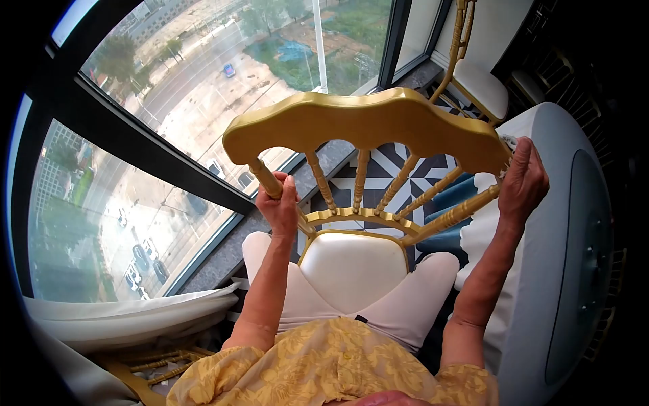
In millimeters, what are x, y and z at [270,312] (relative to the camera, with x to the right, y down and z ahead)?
(-107, 218, 347)

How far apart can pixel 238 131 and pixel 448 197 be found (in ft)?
3.050

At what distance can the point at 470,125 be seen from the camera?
7.69 inches

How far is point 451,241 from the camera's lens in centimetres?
64.1

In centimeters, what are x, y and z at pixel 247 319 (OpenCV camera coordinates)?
(-15.1, 23.2, 33.2)

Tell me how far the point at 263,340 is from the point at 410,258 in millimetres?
891

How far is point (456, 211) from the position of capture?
1.165 feet

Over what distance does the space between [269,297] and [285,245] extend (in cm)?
10.8

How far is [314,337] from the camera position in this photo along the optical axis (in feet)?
0.938

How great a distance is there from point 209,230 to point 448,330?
104.7 centimetres

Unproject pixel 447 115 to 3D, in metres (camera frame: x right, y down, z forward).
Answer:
(0.141, -0.097, 0.196)

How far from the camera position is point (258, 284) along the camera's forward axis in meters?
0.358

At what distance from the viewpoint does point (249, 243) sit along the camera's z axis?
0.645 m

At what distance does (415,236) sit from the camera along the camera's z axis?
0.526 metres

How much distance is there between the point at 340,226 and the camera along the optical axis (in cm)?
111.0

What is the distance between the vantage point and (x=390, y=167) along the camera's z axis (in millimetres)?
1130

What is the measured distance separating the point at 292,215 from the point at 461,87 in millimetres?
1051
